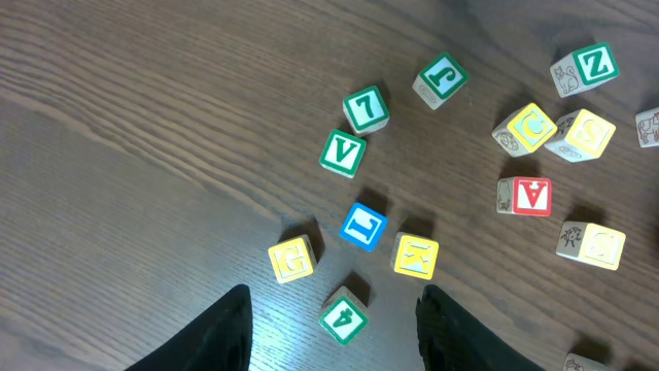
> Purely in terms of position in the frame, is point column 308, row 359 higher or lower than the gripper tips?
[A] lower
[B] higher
A
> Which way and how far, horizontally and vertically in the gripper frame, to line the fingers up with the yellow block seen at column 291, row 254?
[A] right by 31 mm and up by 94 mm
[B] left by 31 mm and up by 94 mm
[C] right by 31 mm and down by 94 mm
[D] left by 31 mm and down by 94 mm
D
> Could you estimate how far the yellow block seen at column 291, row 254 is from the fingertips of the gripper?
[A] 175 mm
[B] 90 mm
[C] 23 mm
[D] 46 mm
A
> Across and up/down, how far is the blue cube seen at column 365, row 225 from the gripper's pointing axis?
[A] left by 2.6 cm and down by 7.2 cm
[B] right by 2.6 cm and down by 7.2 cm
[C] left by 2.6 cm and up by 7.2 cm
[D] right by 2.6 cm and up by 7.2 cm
B
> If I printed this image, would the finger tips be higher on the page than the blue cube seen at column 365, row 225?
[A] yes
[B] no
B
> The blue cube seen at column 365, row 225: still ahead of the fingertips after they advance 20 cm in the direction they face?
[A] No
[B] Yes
A
